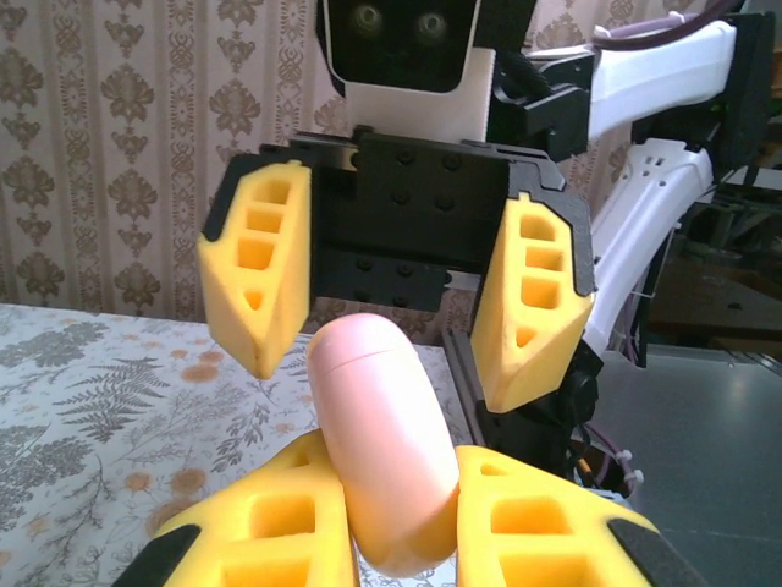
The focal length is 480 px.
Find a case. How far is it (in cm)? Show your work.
Location: (376, 446)
Endpoints: (331, 460), (446, 424)
Apparent span = √((446 − 331)² + (460 − 424)²) = 121 px
Actual span ≈ 1.9 cm
Depth = focal length × actual span ÷ apparent span = 480 × 1.9 ÷ 121 = 7.5 cm
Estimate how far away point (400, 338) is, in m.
0.082
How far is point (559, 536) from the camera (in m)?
0.061
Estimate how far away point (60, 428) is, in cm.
43.1
